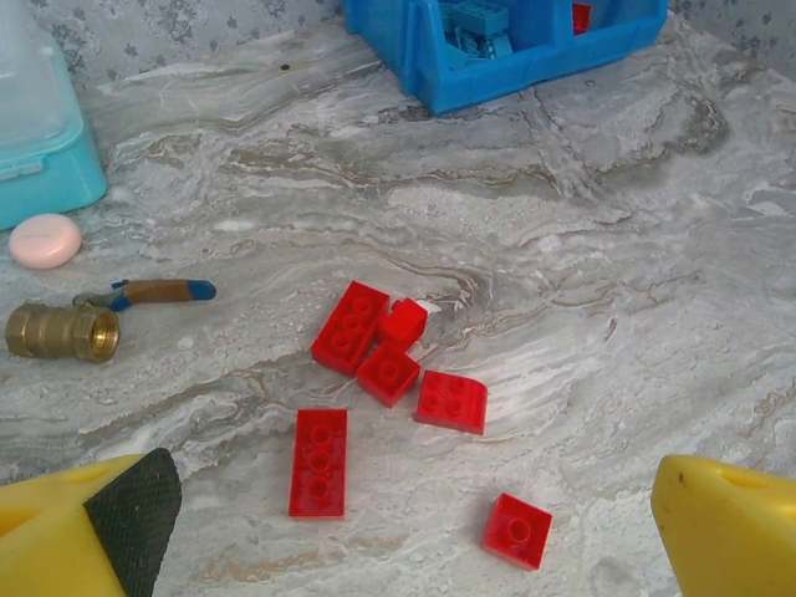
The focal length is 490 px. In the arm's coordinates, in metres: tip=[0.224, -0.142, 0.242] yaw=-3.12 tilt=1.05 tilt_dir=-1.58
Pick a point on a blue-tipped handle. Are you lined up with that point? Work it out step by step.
Blue-tipped handle: pixel (159, 292)
Where the gripper would land, going straight down: (390, 584)
Offset right in the picture ≈ -0.177 m
Offset up in the picture ≈ 0.186 m
Picture right, in the arm's axes = (cos(yaw), sin(yaw)) = (cos(-3.12), sin(-3.12)) = (-1.000, -0.022)
Picture up, in the arm's axes = (-sin(yaw), cos(yaw)) = (0.022, -1.000)
Move = offset right × picture right + offset up × picture up = -0.177 × (-1.000, -0.022) + 0.186 × (0.022, -1.000) = (0.181, -0.182) m
Target = tip + move = (0.224, -0.142) + (0.181, -0.182) = (0.405, -0.324) m
Distance to move = √(0.181² + (-0.182)²) = 0.257 m
Lined up (within 0.02 m)? 0.257 ≥ 0.02, so no
